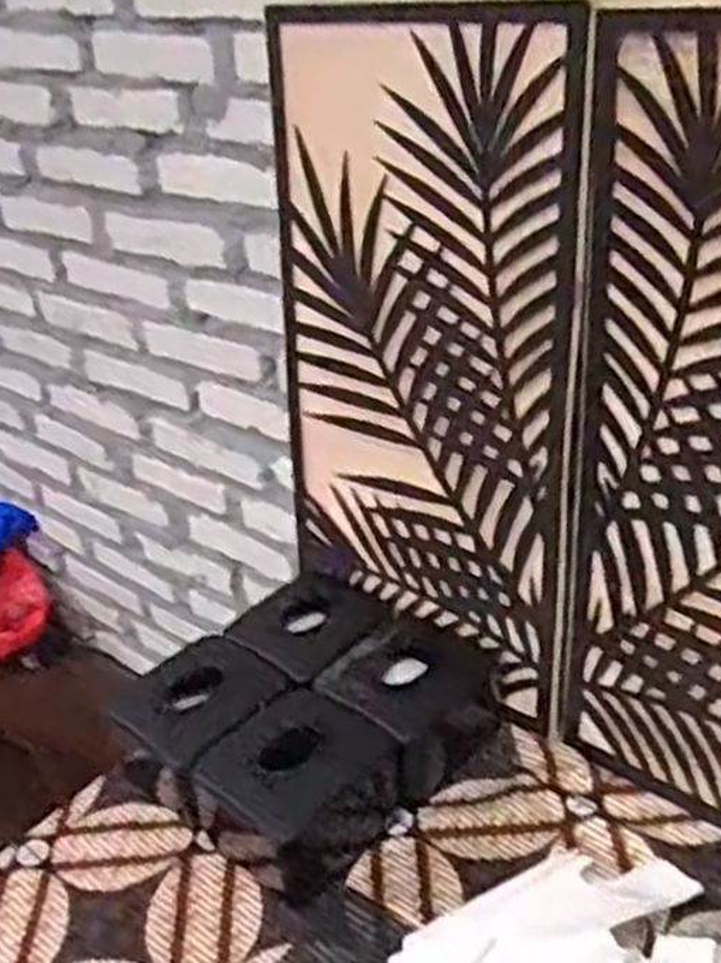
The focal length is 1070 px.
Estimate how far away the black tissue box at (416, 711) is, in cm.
93.6
